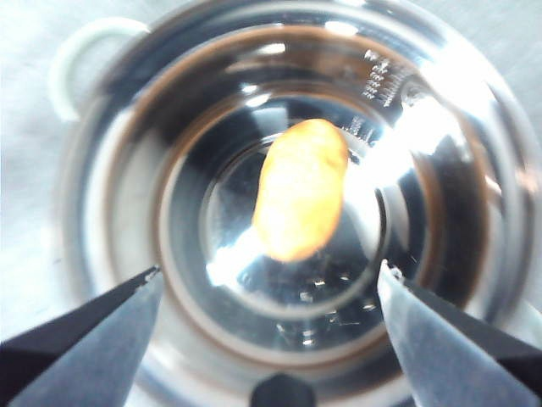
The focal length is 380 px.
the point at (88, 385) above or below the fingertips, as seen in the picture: Below.
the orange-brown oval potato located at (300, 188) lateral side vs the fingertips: Right.
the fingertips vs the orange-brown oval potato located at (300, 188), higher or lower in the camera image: Lower.
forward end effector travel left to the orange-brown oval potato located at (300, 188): 7.4 cm.
